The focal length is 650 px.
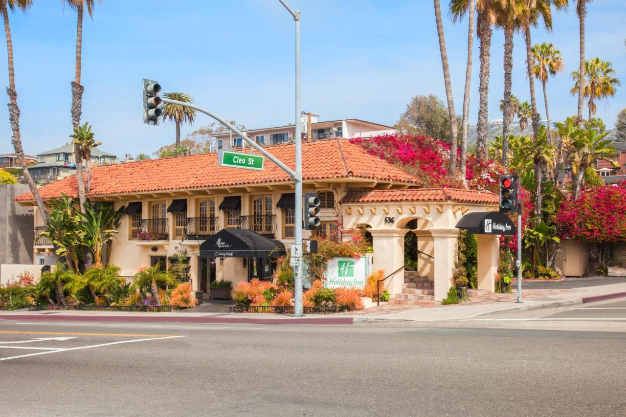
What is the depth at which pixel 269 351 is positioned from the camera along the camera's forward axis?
13133 mm

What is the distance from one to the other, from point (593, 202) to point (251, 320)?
66.6 feet

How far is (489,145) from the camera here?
61.7 m

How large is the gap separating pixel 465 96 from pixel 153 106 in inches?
776

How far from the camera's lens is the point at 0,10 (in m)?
36.2

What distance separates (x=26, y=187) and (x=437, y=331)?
33.5 metres

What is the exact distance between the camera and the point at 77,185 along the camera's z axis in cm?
3688

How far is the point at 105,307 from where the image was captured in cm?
2894

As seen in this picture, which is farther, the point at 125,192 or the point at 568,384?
the point at 125,192

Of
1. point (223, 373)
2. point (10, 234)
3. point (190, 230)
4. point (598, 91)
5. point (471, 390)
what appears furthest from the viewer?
point (598, 91)

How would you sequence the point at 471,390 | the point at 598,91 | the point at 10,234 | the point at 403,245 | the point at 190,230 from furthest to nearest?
the point at 598,91
the point at 10,234
the point at 190,230
the point at 403,245
the point at 471,390

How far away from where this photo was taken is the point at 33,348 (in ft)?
49.3

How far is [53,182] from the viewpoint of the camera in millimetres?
39312

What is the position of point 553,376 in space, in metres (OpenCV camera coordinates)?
(3.55, 2.48, 9.62)

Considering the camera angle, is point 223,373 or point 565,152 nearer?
point 223,373

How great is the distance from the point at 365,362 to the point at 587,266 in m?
27.3

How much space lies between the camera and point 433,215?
2333cm

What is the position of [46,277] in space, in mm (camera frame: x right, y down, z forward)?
(-12479, 3254, 30531)

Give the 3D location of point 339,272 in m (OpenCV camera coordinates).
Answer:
(0.99, 2.39, 24.53)

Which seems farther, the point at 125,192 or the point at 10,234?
the point at 10,234

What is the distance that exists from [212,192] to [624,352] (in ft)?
71.0

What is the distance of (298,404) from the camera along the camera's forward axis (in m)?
8.68

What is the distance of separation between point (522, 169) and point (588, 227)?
14.7 feet
